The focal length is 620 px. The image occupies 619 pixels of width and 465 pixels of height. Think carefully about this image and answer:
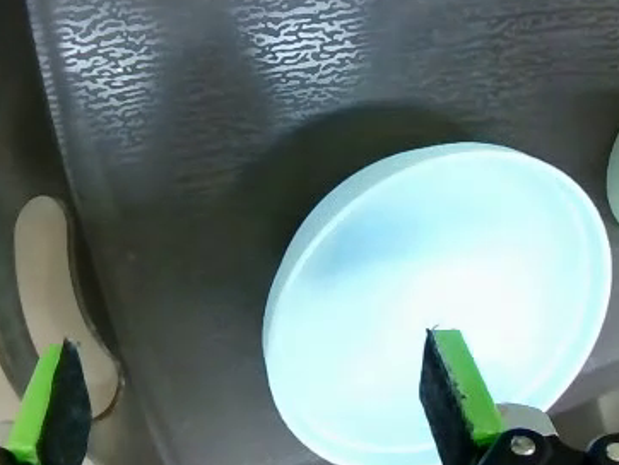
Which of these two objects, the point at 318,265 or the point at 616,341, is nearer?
the point at 318,265

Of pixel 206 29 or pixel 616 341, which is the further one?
pixel 616 341

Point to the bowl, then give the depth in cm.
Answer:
(438, 305), 18.3 cm

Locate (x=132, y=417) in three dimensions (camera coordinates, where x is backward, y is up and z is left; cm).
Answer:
(-22.8, -7.3, 6.8)

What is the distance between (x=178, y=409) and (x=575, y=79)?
201 millimetres

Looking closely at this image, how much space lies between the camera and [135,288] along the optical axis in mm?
212

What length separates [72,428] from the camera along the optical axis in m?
0.12

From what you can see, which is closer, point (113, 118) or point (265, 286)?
point (113, 118)

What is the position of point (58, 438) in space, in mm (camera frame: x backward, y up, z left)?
(-115, -43, 50)

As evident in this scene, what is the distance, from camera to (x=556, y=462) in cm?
10.0

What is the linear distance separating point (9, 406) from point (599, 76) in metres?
0.27

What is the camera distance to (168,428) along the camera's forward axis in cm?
23.9

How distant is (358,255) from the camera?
0.17 meters

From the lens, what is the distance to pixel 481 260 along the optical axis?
17.9 cm

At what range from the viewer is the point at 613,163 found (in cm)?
23.3

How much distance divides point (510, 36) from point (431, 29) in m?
0.03

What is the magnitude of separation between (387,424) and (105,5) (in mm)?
158

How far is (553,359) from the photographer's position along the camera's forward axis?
19.6 cm
